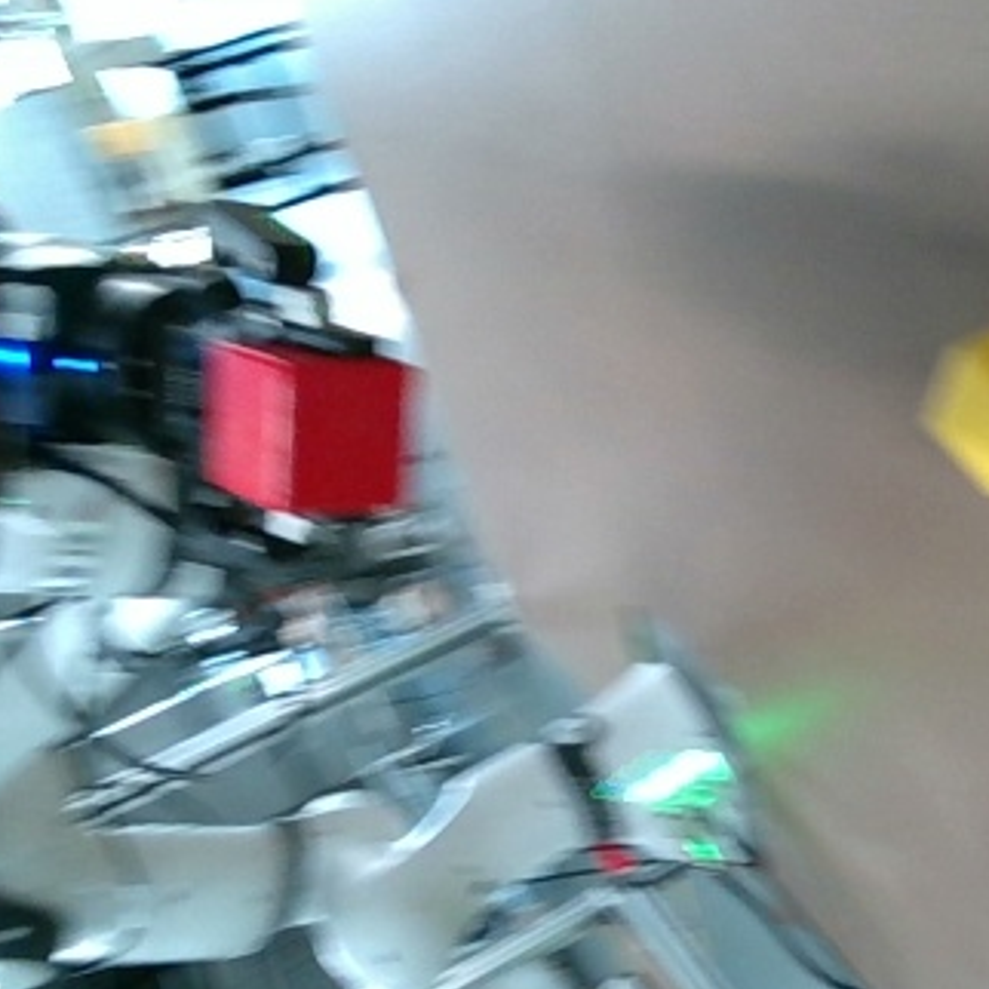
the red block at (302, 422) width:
0.054 meters.
